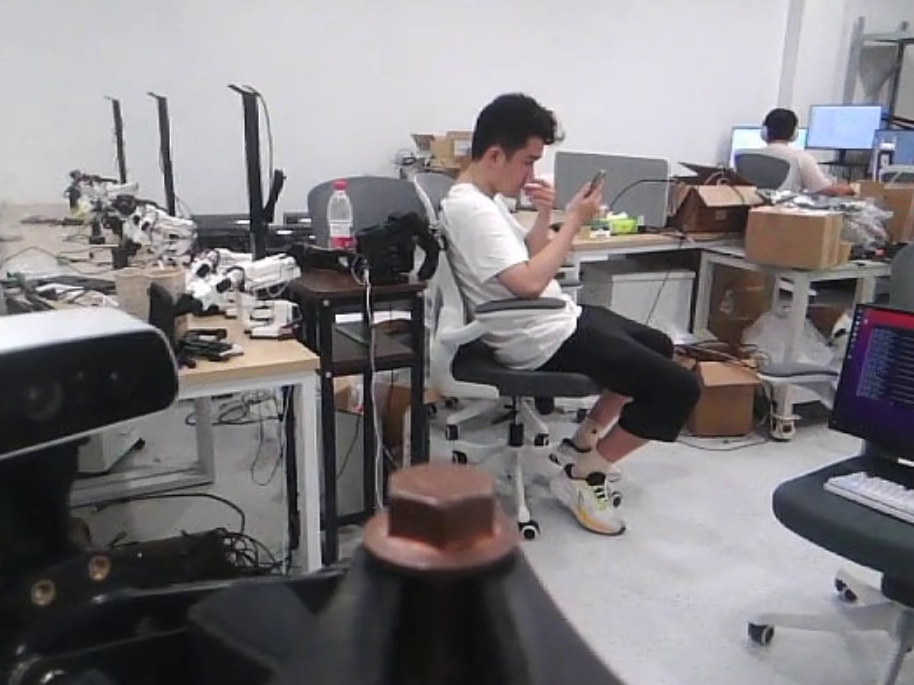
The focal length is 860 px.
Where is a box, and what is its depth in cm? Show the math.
Pixel: (797, 238)
Opposite edges: (791, 266), (796, 210)
Size in the image = sqrt((796 - 791)^2 + (266 - 210)^2) = 56 px
True size: about 19.5 cm
Depth = focal length * true size / size in the image = 860 * 19.5 / 56 = 299.5 cm
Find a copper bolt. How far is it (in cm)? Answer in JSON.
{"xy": [441, 521], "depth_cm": 11.3}
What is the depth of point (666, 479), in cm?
290.5
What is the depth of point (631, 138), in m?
5.15
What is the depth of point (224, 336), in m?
1.87
